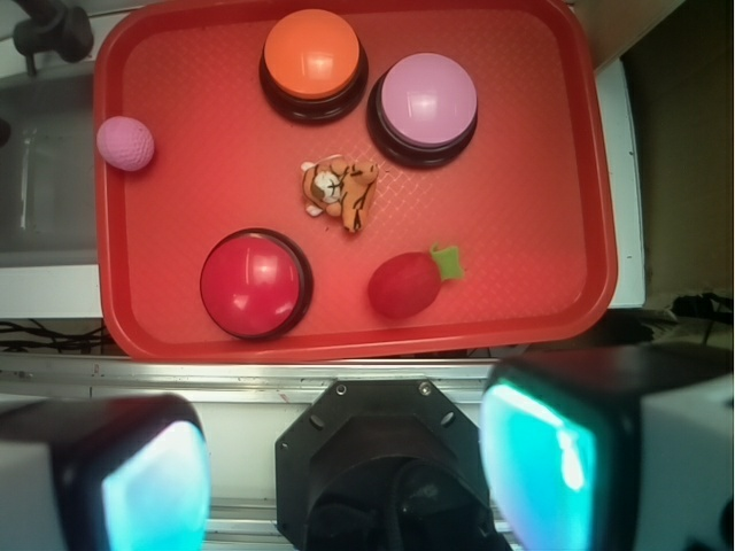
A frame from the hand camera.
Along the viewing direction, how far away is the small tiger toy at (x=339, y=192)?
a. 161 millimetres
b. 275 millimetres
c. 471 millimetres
b
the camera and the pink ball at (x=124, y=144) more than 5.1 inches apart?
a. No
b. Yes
b
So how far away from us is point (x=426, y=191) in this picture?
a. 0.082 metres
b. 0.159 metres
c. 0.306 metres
c
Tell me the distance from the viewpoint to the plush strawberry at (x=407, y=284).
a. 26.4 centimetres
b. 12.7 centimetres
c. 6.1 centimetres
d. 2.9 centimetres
a
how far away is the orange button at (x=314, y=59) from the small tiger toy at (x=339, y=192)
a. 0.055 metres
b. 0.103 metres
b
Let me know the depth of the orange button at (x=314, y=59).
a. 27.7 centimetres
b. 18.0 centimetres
a
